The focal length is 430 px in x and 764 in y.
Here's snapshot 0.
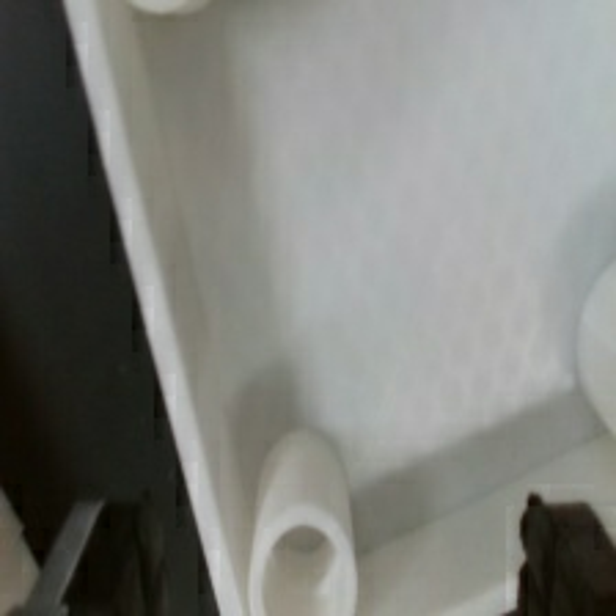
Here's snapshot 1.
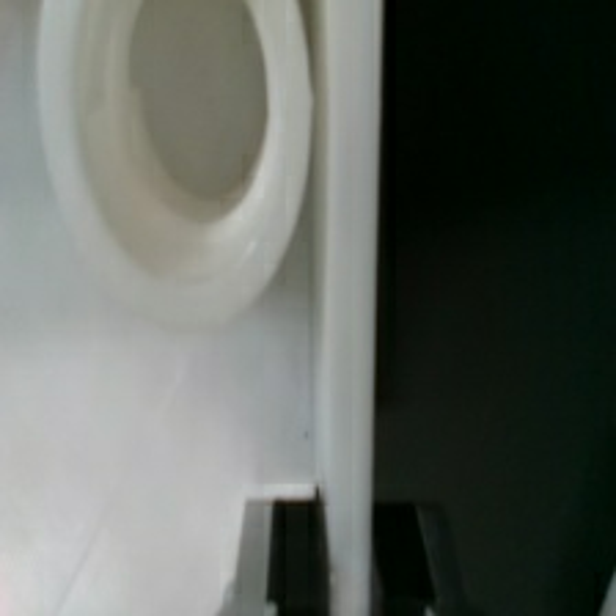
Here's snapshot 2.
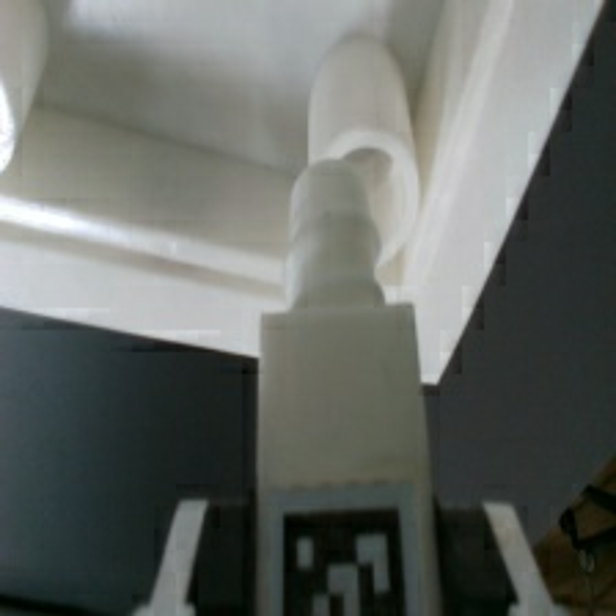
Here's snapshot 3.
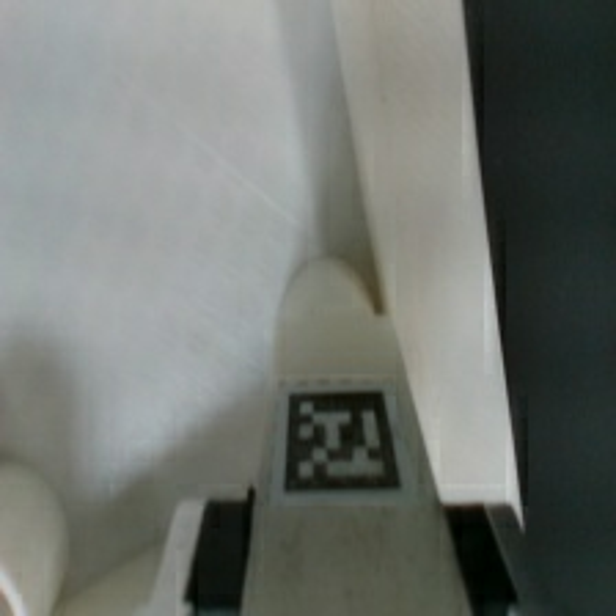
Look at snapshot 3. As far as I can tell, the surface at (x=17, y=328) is 0.140 metres from the camera.
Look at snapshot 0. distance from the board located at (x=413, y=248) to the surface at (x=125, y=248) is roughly 0.093 metres
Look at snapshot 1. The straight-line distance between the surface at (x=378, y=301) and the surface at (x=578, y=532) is 0.065 metres.
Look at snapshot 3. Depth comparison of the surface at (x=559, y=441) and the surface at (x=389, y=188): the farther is the surface at (x=559, y=441).
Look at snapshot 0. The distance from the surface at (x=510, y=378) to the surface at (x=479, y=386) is 0.010 metres.
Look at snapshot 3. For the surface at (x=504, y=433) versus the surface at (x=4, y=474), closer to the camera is the surface at (x=504, y=433).
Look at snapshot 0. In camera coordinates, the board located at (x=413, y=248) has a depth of 0.141 metres.
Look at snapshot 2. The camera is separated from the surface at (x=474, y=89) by 0.113 metres.
